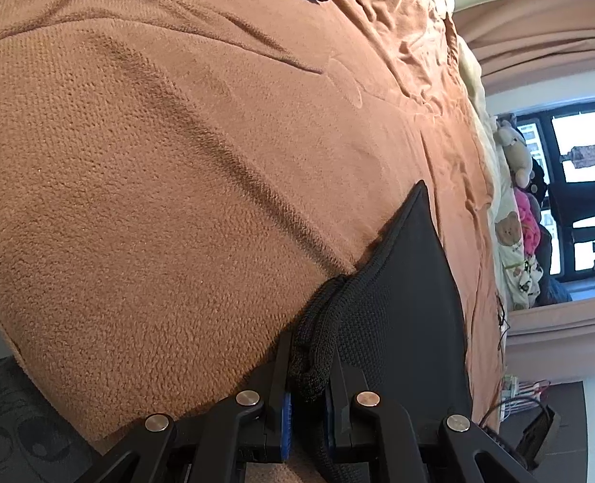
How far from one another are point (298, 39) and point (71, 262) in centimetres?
21.1

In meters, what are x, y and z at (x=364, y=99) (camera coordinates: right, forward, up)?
(0.064, 0.260, 0.140)

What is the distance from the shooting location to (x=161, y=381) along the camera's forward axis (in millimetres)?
74

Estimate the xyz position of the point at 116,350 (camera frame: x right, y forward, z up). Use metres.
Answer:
(-0.051, 0.067, -0.029)

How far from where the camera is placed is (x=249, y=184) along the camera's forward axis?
11.8 cm

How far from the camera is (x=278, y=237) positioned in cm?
12.6

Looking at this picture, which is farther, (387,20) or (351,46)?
(387,20)

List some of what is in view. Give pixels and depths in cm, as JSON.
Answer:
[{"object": "blanket", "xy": [134, 171], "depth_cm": 8.1}]

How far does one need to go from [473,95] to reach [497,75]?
1.630ft

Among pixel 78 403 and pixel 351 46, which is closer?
pixel 78 403

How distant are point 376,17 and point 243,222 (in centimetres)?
51.6

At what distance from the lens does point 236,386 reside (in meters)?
0.093

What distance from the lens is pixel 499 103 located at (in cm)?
120.2

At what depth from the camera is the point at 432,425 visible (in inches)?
2.56

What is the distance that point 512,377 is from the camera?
1364 millimetres

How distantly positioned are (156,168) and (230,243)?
0.126 ft

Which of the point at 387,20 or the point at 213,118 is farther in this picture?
the point at 387,20

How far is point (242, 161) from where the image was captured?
11.6 cm
